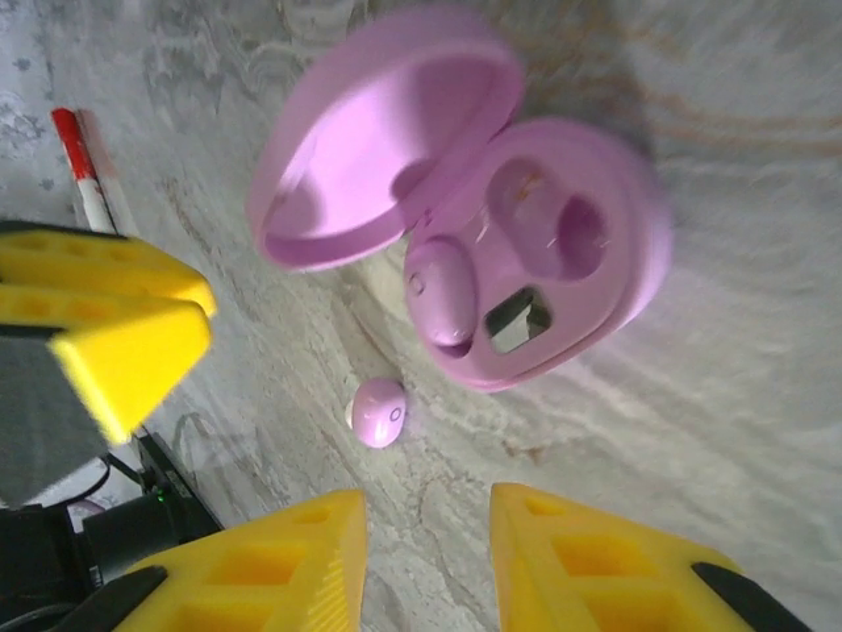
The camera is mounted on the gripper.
1. To put the open pink charging case @ (x=553, y=250) where the loose earbud is, should it go right or left in the photo?
A: right
B: left
B
2. In camera depth, does carrying the open pink charging case @ (x=553, y=250) to the loose earbud take it farther from the lens or closer to the lens?
A: closer
B: farther
B
3. Judging by the image, which way, down or up, should the open pink charging case @ (x=553, y=250) go to reach the loose earbud?
A: up
B: down
B
